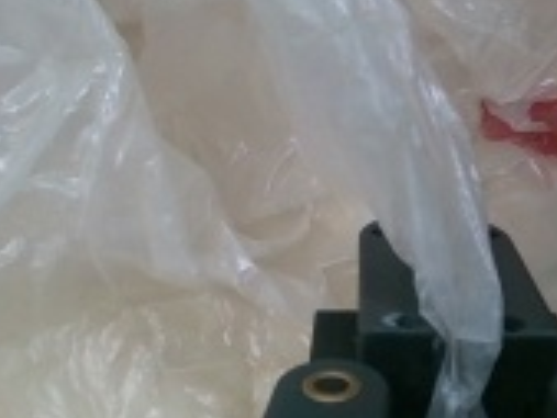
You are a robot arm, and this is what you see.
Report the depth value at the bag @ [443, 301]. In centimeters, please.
8.2
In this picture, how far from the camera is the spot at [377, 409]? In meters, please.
0.067
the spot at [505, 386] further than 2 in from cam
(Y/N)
Y.
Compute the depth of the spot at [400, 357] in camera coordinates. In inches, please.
3.0
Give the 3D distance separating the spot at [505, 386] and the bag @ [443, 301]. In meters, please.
0.012
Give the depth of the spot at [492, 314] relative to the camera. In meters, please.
0.079
